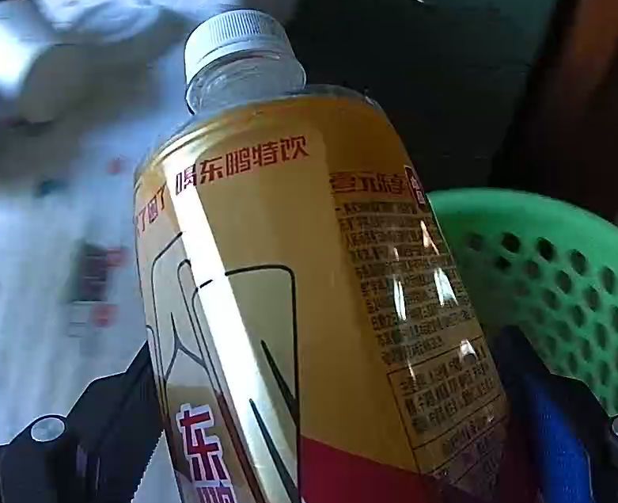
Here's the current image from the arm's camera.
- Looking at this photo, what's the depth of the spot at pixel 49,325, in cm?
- The spot at pixel 49,325 sits 19.0 cm from the camera.
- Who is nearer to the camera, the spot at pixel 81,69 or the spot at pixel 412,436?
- From the camera's viewpoint, the closer of the spot at pixel 81,69 and the spot at pixel 412,436 is the spot at pixel 412,436.
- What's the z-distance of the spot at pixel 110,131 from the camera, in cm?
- The z-distance from the camera to the spot at pixel 110,131 is 25.9 cm.
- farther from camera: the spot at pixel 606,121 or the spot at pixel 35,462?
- Comparing the spot at pixel 606,121 with the spot at pixel 35,462, the object at greater depth is the spot at pixel 606,121.
